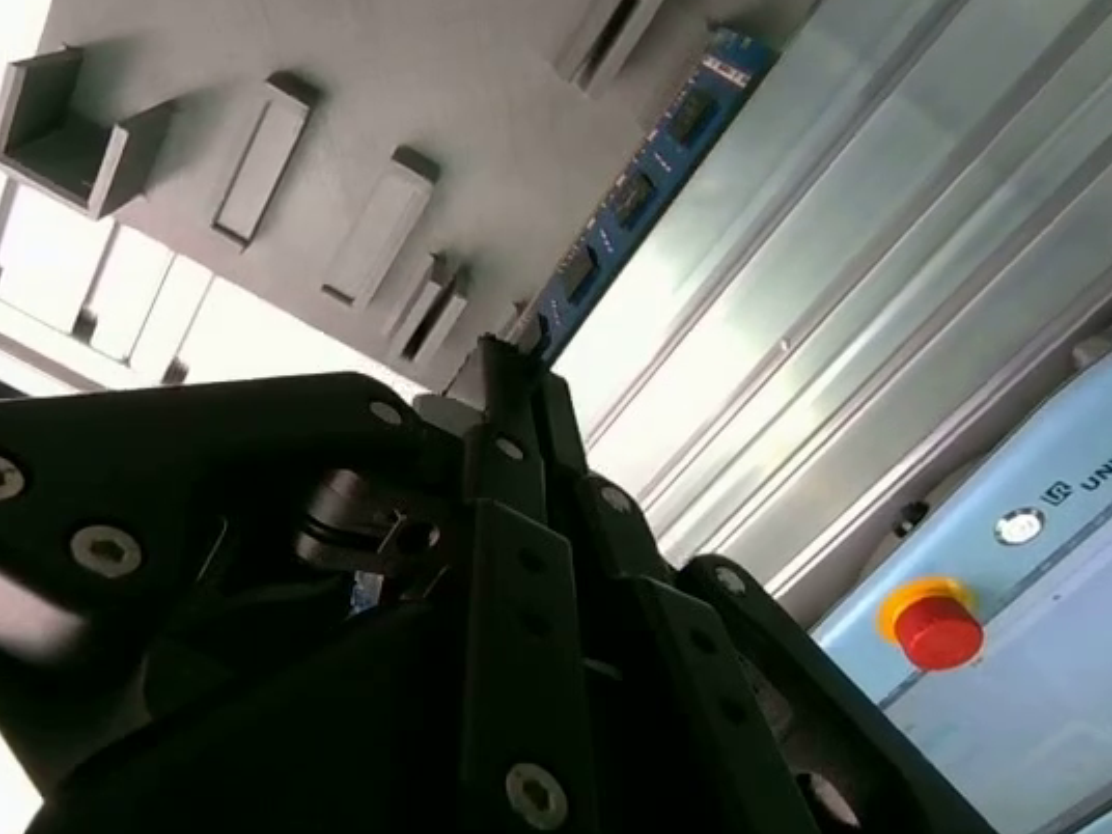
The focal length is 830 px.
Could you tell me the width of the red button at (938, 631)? 1.1 in
